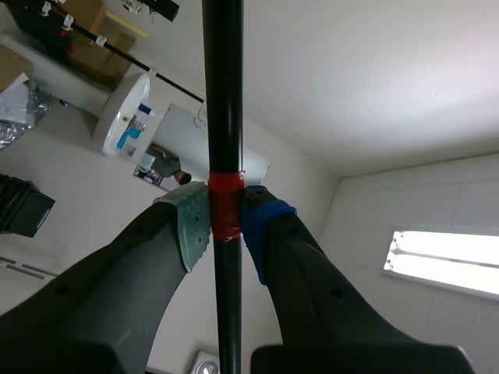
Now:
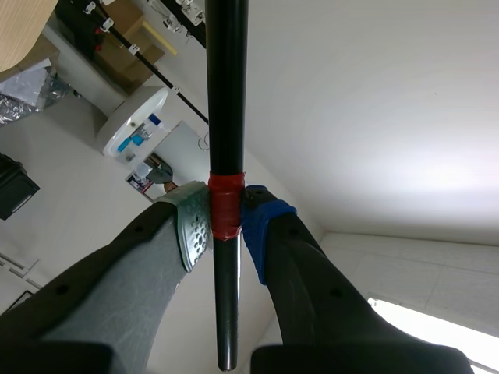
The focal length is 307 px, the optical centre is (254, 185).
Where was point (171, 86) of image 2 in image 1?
[149, 69]
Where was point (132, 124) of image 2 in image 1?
[124, 118]
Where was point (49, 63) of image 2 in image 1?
[26, 77]
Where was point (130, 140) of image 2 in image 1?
[127, 135]
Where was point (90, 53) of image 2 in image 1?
[64, 58]
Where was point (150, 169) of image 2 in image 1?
[154, 158]
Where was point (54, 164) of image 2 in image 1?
[62, 176]
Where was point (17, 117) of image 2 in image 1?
[13, 138]
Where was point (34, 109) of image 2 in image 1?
[26, 126]
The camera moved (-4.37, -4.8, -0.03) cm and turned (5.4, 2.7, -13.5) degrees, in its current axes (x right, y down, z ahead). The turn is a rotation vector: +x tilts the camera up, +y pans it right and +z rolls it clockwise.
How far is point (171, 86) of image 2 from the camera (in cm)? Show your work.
Same point in image 1: (149, 69)
Lens distortion: small
Corrected for the turn = (149, 69) rotated by (-5.4, -2.7, 13.5) degrees = (163, 77)
Parallax in y = 77 − 86 = -9 px, too small to triangulate
Estimated depth ≈ 146.5 cm
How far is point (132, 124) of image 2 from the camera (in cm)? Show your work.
Same point in image 1: (124, 118)
Lens distortion: small
Corrected for the turn = (124, 118) rotated by (-5.4, -2.7, 13.5) degrees = (126, 117)
Parallax in y = 117 − 124 = -7 px, too small to triangulate
Estimated depth ≈ 204.2 cm
